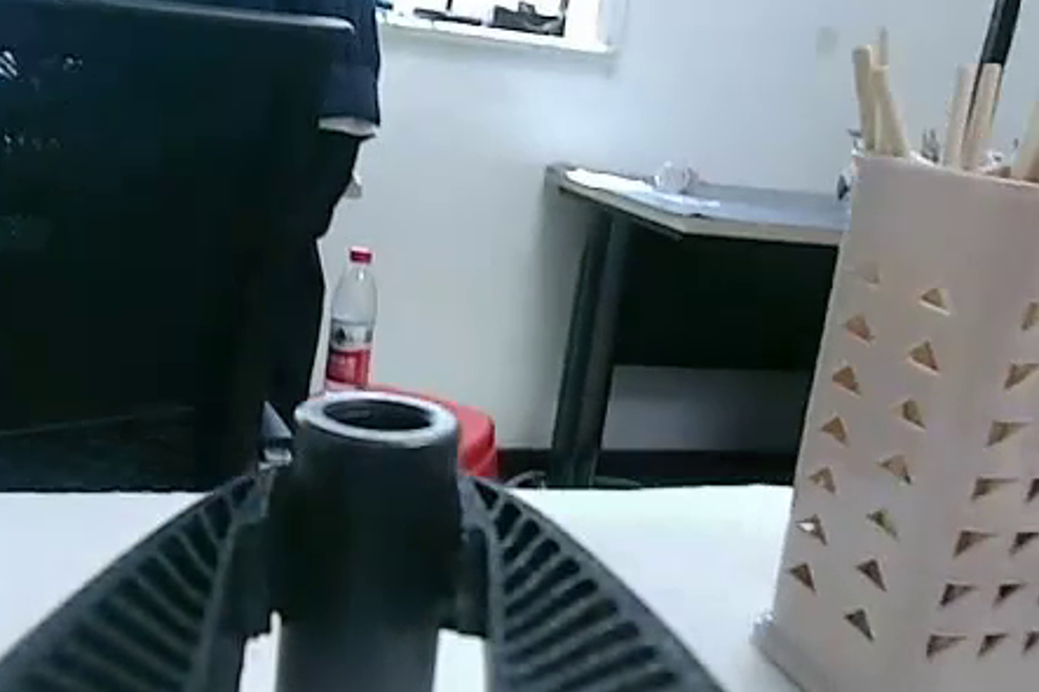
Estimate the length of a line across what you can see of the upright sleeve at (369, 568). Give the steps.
Physical size ≈ 2.0 cm
Endpoints: (282, 562), (457, 576)
Size in the image = √((457 - 282)² + (576 - 562)²) = 176 px
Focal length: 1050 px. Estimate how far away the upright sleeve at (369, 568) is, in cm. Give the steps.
Distance = focal length · physical size / size in the image = 1050 · 2.0 / 176 = 11.9 cm
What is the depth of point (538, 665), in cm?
9.3
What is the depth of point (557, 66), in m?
1.85
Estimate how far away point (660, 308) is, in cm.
182.7
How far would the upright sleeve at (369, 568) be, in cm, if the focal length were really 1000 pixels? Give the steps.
Distance = focal length · physical size / size in the image = 1000 · 2.0 / 176 = 11.4 cm
